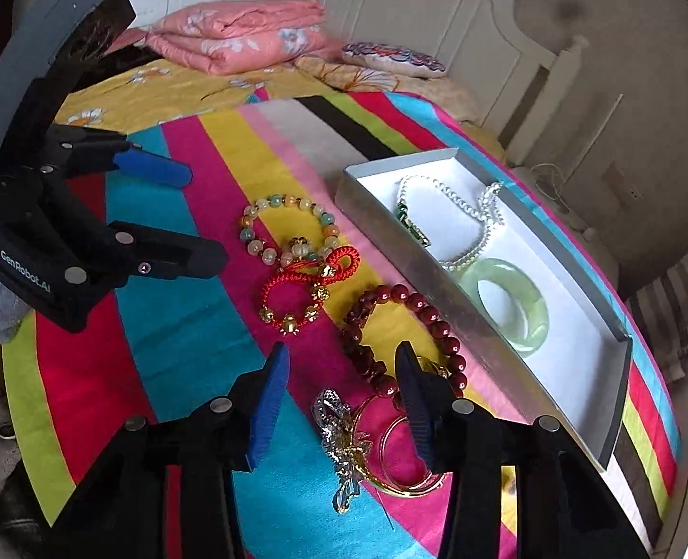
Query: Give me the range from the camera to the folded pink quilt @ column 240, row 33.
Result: The depth is 65.2 centimetres.
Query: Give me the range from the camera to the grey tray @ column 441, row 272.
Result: Estimated at 16.3 centimetres.
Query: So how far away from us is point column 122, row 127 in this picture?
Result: 47.0 centimetres, roughly.
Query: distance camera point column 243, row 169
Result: The camera is 21.7 centimetres from point column 243, row 169.
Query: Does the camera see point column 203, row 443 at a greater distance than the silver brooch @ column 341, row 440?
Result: No.
